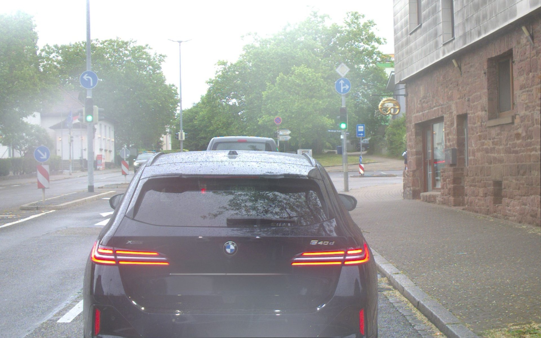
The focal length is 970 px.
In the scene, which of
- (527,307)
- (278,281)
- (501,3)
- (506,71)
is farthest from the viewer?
(506,71)

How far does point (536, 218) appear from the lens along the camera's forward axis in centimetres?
1634

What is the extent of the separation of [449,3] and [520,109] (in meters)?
4.24

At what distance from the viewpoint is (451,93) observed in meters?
22.7

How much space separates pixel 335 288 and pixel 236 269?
0.58 metres

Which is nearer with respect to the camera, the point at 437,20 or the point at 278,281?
the point at 278,281

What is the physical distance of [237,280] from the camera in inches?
215

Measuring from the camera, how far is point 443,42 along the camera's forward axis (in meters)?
22.2

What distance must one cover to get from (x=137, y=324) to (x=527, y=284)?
5805mm

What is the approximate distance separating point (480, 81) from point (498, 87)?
3.45 ft

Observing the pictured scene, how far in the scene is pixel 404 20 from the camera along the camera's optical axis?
2709 centimetres

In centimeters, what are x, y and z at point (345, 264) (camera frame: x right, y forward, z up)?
(43, 548, -56)

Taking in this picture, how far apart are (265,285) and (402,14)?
22659 mm

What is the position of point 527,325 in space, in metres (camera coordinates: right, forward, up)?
(2.09, 7.81, -1.28)

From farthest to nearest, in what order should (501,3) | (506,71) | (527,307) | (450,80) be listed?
(450,80), (506,71), (501,3), (527,307)

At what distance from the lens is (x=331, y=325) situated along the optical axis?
5478 mm

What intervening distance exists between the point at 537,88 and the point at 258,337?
1215cm

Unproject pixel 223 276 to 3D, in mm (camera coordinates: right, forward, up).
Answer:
(-258, 5436, -622)

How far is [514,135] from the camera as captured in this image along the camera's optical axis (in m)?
17.9

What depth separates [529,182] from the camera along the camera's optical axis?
16.8 meters

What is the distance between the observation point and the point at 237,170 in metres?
5.47

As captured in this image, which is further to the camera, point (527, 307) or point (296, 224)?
point (527, 307)

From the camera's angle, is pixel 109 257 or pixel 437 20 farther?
pixel 437 20
